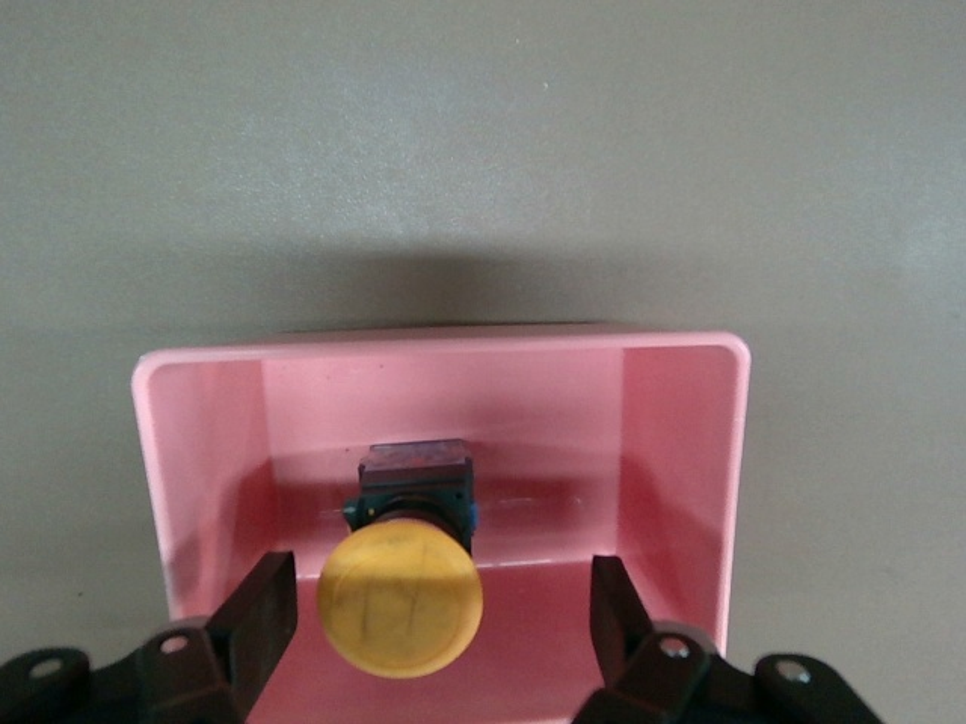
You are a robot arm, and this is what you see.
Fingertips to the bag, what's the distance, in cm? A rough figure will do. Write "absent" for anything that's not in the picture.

absent

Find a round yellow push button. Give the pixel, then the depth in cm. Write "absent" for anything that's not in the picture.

402,599, 13 cm

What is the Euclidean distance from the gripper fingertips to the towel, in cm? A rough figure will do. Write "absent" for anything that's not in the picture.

absent

